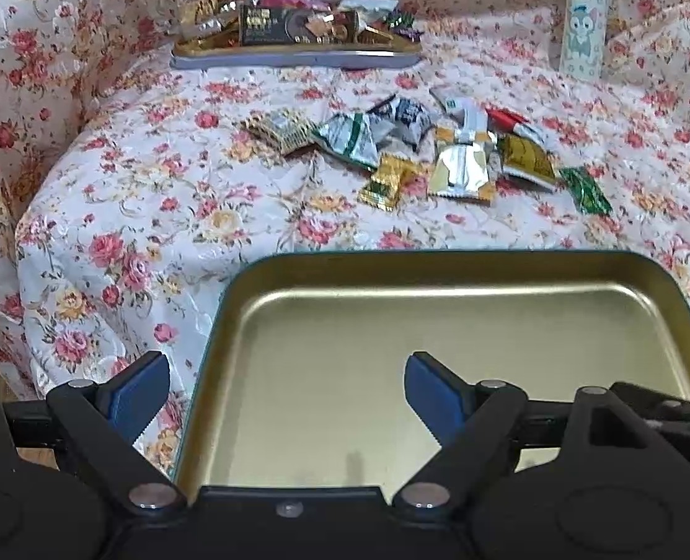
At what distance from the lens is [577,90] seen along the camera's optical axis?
1.686ft

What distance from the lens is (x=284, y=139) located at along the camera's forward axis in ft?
1.209

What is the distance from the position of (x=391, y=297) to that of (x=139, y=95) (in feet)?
1.234

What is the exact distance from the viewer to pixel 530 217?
0.344 metres

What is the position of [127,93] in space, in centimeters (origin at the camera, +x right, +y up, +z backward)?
(-24.6, 21.3, -45.6)

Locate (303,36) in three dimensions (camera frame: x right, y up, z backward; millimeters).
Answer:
(-43, 281, -480)

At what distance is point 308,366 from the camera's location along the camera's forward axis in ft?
0.901

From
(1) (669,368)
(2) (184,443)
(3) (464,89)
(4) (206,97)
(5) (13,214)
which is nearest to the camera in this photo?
(2) (184,443)

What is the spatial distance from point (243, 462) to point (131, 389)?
0.477 ft

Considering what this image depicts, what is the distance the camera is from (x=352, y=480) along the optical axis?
0.748 feet

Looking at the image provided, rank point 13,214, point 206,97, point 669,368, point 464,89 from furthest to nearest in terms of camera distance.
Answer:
point 464,89 > point 206,97 > point 13,214 > point 669,368

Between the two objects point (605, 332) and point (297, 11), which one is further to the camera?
point (297, 11)

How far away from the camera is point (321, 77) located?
484 mm

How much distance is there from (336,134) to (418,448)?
24.9 centimetres

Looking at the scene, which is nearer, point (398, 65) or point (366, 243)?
point (366, 243)

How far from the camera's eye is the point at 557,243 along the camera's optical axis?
1.026 ft

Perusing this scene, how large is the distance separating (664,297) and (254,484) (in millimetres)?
298

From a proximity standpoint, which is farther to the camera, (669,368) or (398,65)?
(398,65)

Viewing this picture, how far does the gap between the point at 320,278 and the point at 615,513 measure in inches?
10.37

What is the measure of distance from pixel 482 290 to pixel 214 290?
0.596ft

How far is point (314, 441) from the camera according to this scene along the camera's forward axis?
242 mm

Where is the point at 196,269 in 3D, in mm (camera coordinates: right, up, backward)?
(-99, 7, -299)

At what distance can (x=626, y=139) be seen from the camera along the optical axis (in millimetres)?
445
